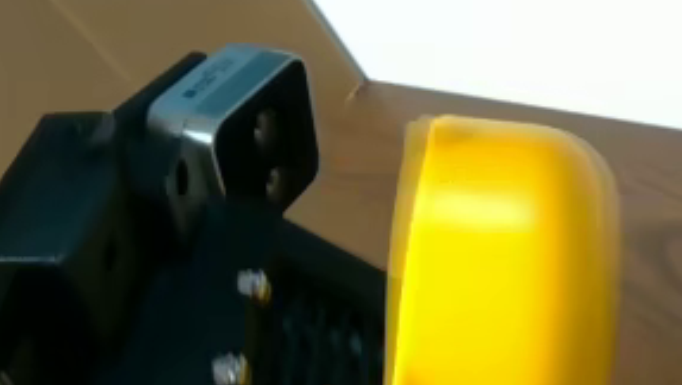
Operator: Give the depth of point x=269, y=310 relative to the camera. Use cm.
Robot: Roughly 14.2 centimetres.
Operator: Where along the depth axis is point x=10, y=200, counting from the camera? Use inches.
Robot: Roughly 5.1 inches.
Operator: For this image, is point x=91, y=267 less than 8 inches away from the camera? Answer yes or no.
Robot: Yes.
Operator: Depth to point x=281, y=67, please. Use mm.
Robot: Roughly 205 millimetres.
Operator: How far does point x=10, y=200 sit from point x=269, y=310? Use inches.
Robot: Roughly 1.9 inches.
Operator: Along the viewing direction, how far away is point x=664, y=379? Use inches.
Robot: Roughly 17.1 inches.
